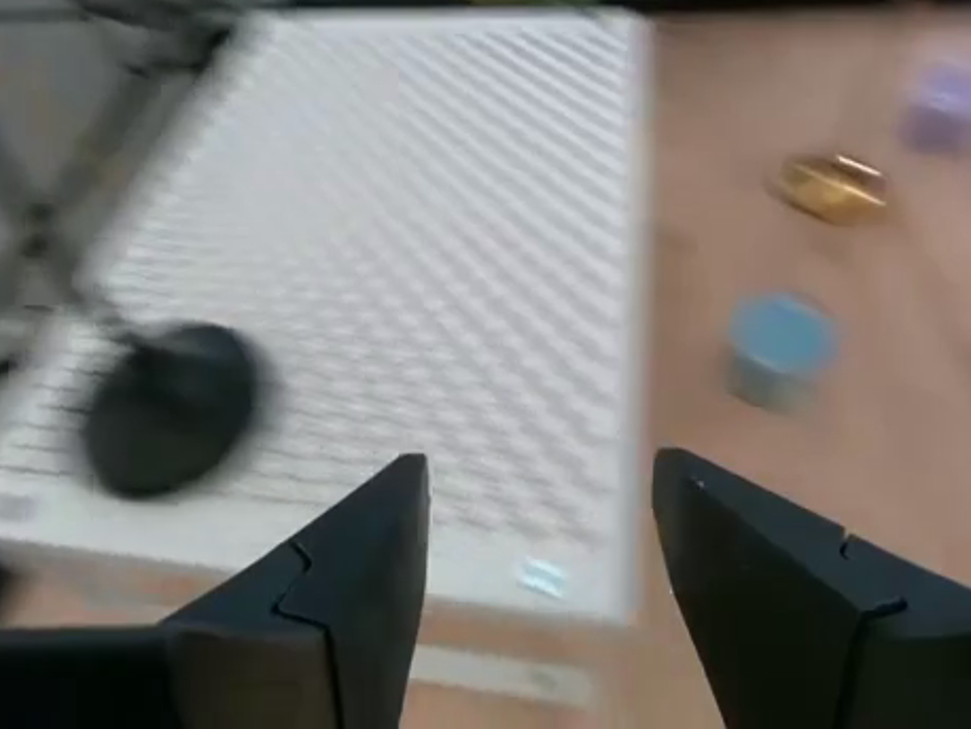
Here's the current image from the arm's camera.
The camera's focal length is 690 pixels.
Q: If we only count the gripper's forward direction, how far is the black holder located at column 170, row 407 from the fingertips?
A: 10.3 cm
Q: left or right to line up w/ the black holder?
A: left
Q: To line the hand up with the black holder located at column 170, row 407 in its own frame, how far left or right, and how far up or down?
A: left by 10.7 cm, down by 3.5 cm
